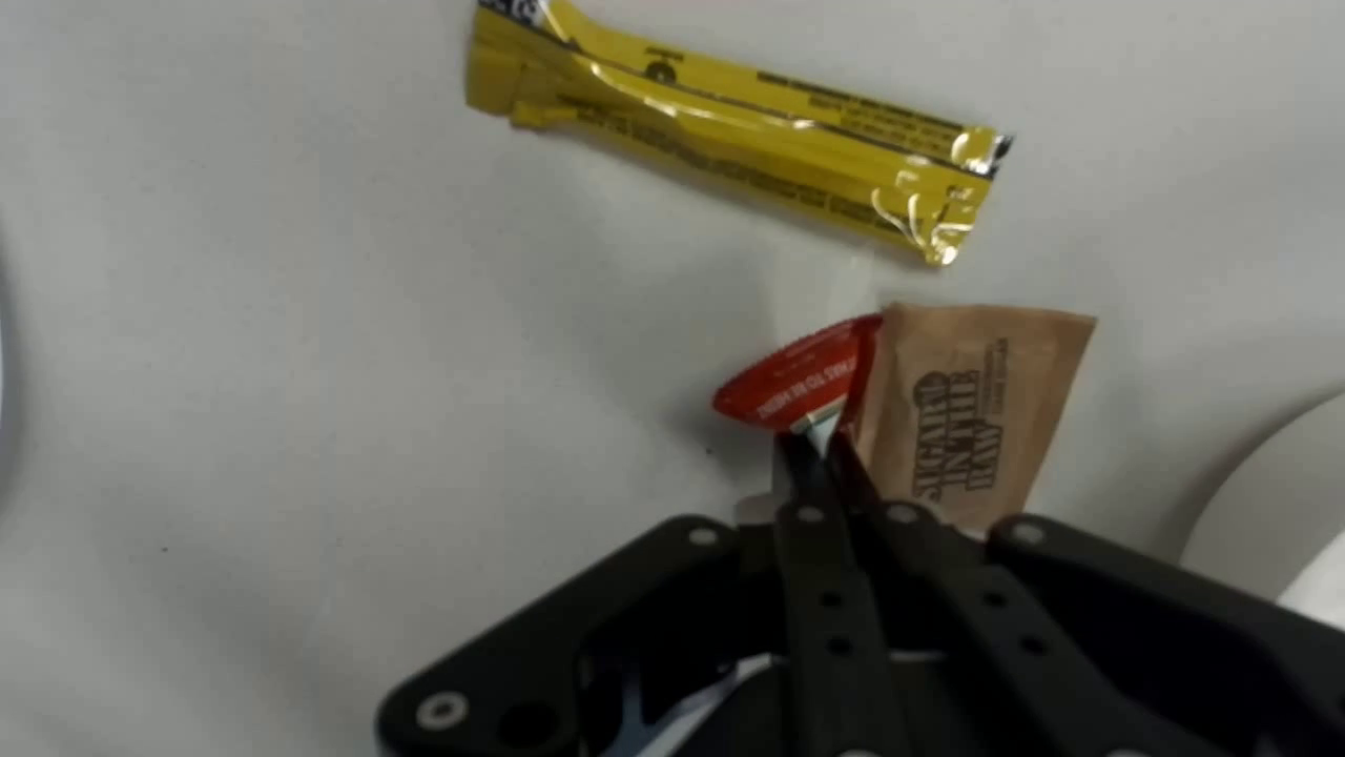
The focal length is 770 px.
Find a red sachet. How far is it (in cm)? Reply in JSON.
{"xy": [793, 382], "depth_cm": 15.8}
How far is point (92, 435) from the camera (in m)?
0.172
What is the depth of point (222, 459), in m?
0.177
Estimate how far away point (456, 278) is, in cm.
16.3
